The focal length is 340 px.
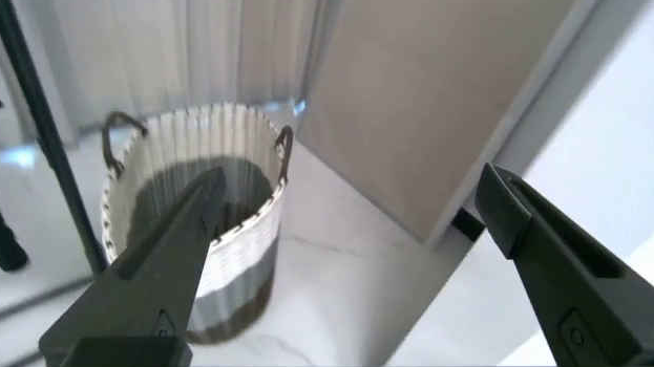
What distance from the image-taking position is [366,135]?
135.9 cm

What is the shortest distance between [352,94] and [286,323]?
0.89m

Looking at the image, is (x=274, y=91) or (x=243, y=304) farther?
(x=274, y=91)

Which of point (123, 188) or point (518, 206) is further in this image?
point (123, 188)

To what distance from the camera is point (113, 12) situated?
3.869 feet

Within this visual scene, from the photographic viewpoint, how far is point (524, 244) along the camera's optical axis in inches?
6.47

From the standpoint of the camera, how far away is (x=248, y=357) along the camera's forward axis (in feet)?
2.82

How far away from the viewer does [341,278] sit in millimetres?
1095

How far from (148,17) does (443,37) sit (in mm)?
1061

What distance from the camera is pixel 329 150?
5.076 ft

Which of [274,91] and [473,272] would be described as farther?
[274,91]

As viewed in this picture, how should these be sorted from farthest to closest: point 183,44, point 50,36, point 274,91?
1. point 274,91
2. point 183,44
3. point 50,36

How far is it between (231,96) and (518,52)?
1.22 metres

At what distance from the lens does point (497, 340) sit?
0.47 metres

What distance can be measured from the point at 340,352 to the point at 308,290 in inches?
7.86

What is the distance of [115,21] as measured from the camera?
1.20 meters

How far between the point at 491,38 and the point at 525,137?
1.050 ft

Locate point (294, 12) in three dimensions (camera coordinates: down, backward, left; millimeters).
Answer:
(-832, -1645, 158)

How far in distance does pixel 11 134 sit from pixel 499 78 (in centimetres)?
158.7

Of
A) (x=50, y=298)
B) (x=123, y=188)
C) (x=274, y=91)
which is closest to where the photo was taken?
(x=123, y=188)

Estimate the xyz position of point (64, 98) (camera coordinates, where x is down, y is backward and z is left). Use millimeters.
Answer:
(-315, -1236, 966)

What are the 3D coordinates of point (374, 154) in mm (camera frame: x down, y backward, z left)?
(-114, -1352, -186)

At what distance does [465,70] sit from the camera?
1047 millimetres
